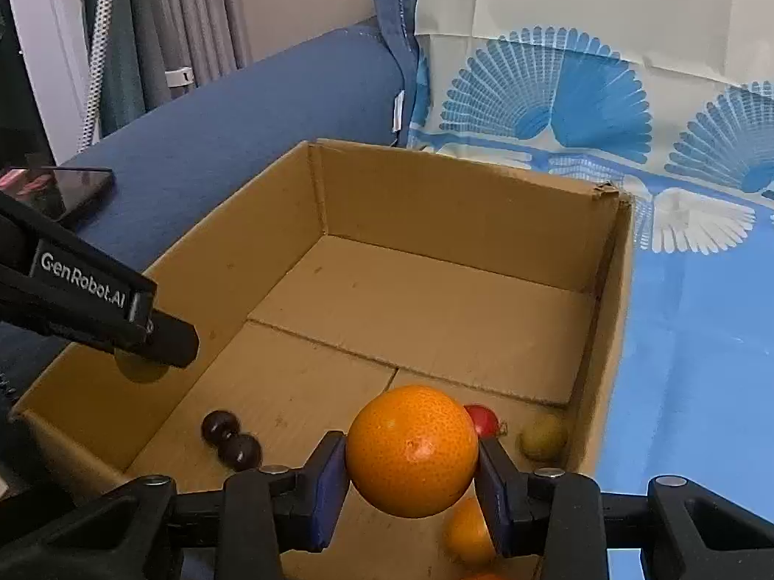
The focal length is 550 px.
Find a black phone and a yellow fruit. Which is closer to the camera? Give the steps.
Black phone: at (60, 194), depth ≈ 33.6 cm
Yellow fruit: at (412, 447), depth ≈ 12.4 cm
Comparison: 12.4 < 33.6
Closer: yellow fruit
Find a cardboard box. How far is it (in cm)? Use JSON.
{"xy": [359, 271], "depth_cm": 47.8}
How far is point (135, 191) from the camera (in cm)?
37.7
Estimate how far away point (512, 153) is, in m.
0.673
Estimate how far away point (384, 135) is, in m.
0.650
